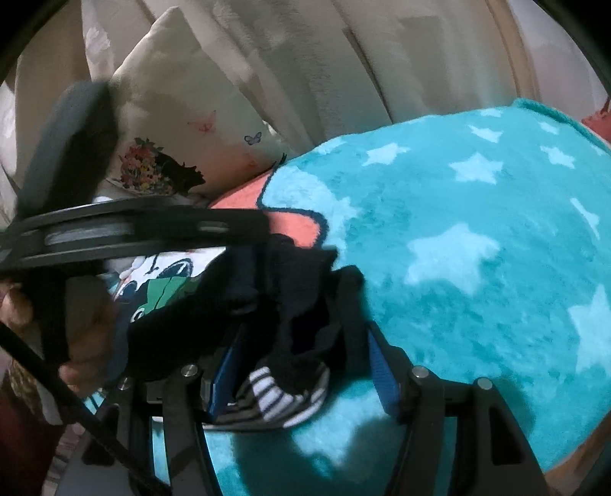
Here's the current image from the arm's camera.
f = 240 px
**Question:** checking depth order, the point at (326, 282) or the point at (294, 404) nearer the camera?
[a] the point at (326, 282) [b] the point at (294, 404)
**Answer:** b

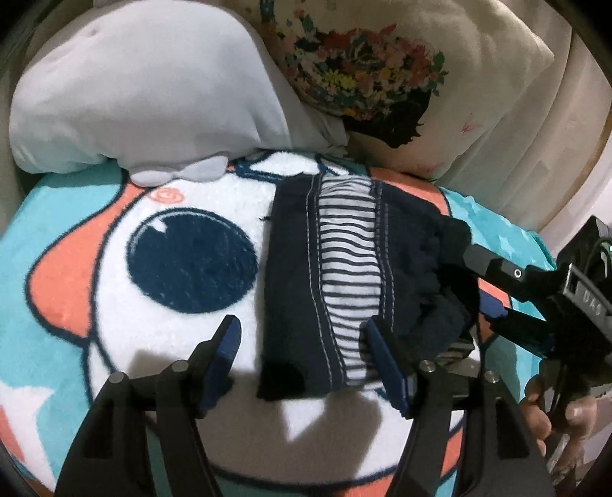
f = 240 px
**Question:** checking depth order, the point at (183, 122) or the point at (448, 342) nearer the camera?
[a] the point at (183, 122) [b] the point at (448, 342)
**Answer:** b

